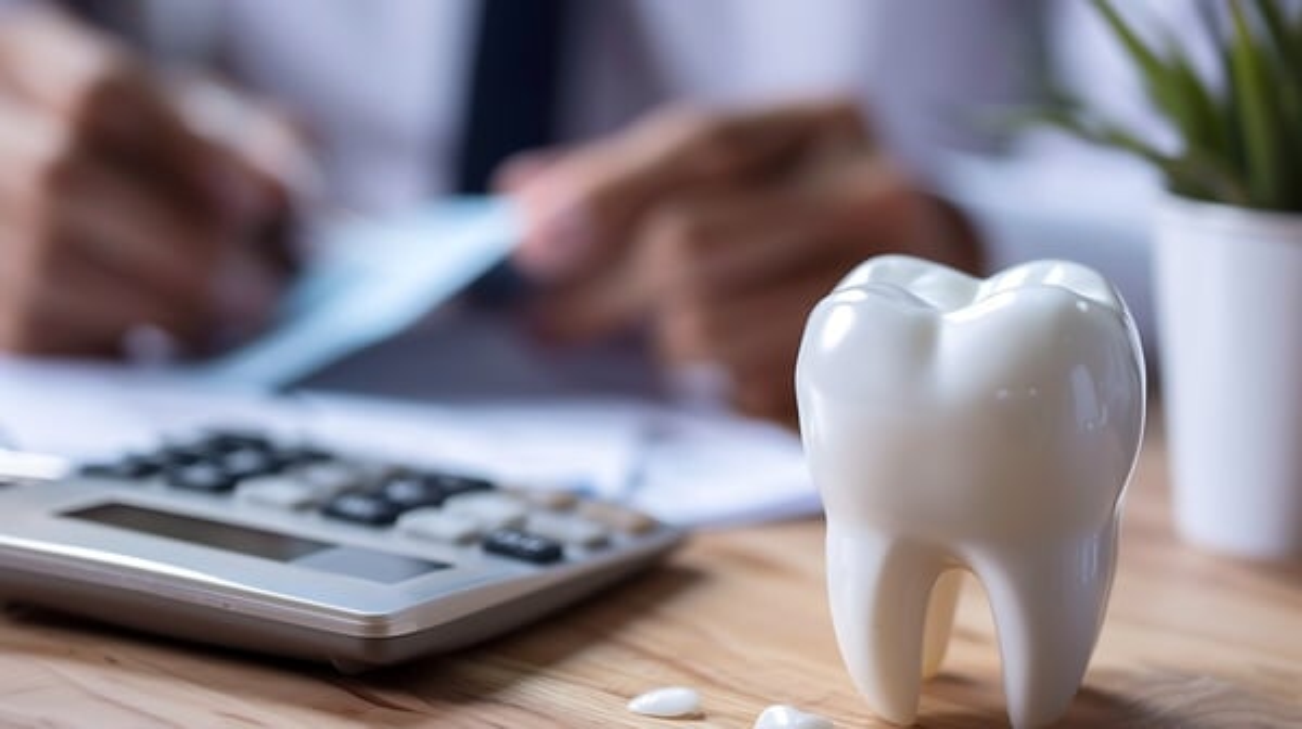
Question: Quick question, how long is the calculator keypad (centimetres)? Tell me briefly.
Answer: Maybe 10.2 cm.

Question: Depth to the calculator keypad, please. Report lengths in centimetres. Tell me briefly.
Answer: It's about 46.8 cm away.

Question: How long is the dark calculator key at (524, 545) at its longest point (centimetres)? Tell me briefly.
Answer: I'd say 1.4 cm.

Question: what is distance of the dark calculator key at (524, 545) to the camera
Report lengths in centimetres. Tell me briefly.
Answer: The dark calculator key at (524, 545) sits about 44.9 cm away.

